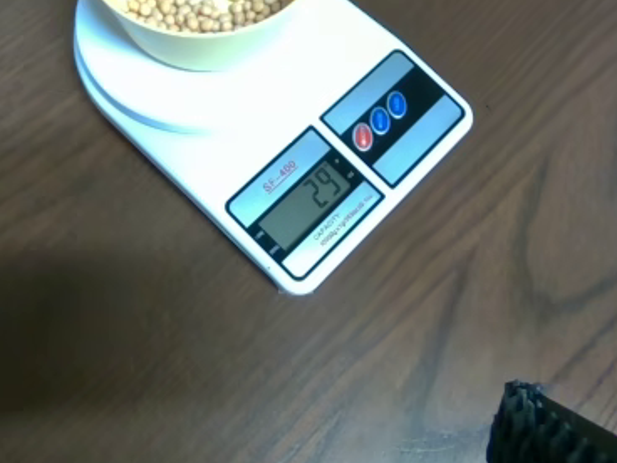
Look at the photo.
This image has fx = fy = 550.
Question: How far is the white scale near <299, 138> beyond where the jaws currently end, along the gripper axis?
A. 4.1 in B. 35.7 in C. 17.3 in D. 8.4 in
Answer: D

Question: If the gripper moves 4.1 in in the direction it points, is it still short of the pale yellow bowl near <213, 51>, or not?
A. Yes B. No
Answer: A

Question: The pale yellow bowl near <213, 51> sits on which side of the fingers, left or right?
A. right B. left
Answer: B

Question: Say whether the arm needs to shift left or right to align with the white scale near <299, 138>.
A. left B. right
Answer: B

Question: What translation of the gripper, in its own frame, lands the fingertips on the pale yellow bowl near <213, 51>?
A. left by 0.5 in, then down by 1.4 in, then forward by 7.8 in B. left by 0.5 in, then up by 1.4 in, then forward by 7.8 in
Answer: B

